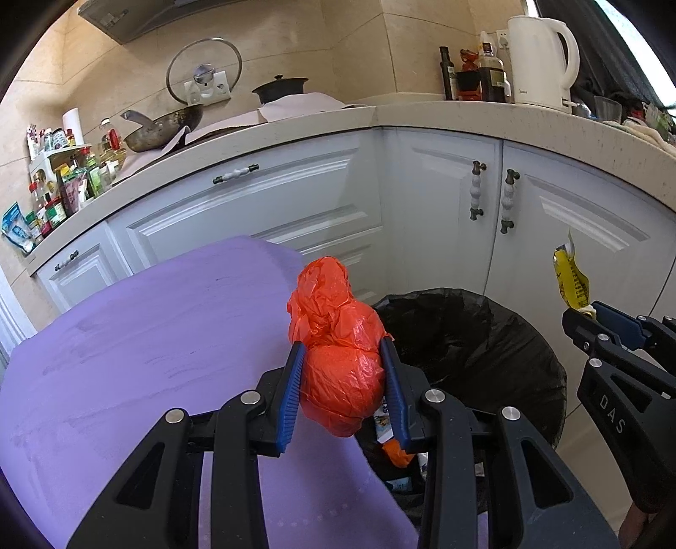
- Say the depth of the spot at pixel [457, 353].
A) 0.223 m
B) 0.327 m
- B) 0.327 m
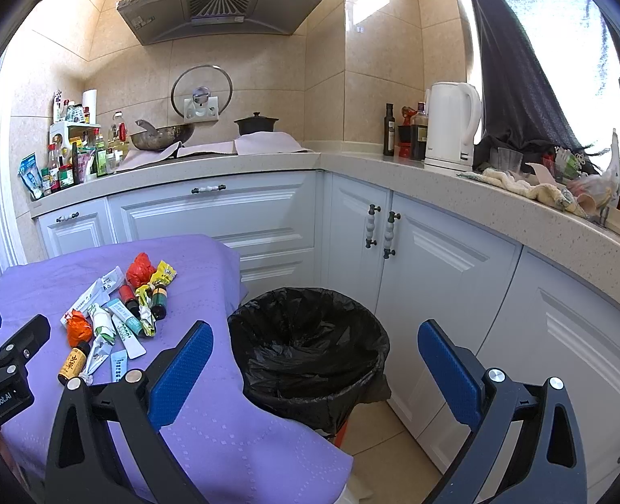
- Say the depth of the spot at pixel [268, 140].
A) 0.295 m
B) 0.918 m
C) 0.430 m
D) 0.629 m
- B) 0.918 m
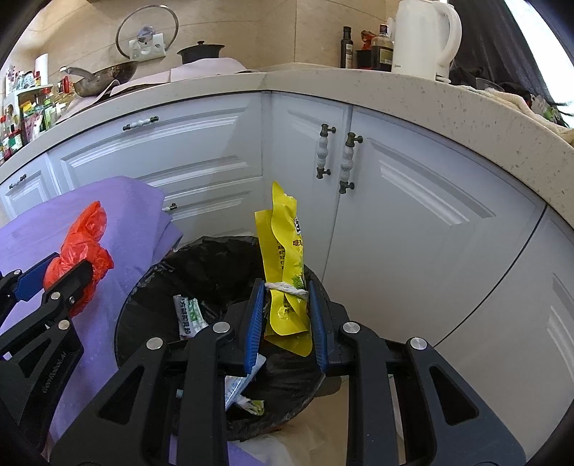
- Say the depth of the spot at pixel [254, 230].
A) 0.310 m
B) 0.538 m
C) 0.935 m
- C) 0.935 m
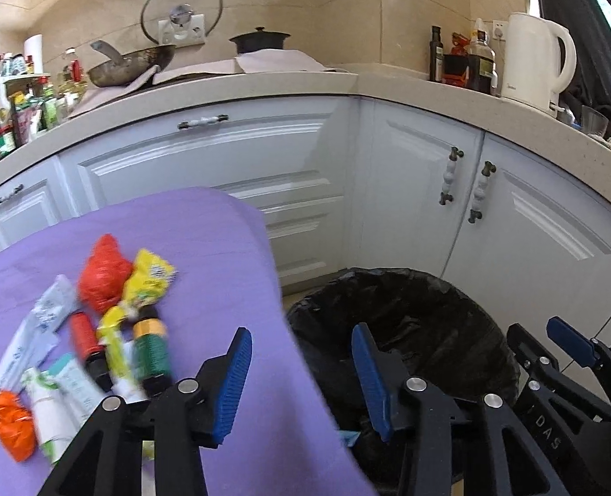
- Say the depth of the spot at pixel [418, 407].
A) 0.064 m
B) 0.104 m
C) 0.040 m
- A) 0.064 m
